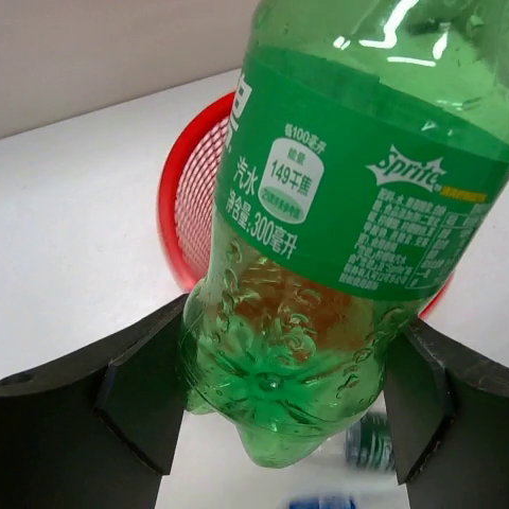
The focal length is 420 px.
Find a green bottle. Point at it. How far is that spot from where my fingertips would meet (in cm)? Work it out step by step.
Where the fingertips would meet: at (286, 305), depth ≈ 14.9 cm
Green bottle: at (386, 117), depth ≈ 7.1 cm
Forward = object depth - fingertip depth = 7.1 - 14.9 = -7.8 cm
Right of the fingertips ≈ 2.0 cm
Down from the fingertips ≈ -4.1 cm
Distance = sqrt(forward^2 + right^2 + down^2) = sqrt((-7.8)^2 + 2.0^2 + (-4.1)^2) = 9.0 cm
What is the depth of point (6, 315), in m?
0.474
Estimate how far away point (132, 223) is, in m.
0.532
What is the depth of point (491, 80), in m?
0.072
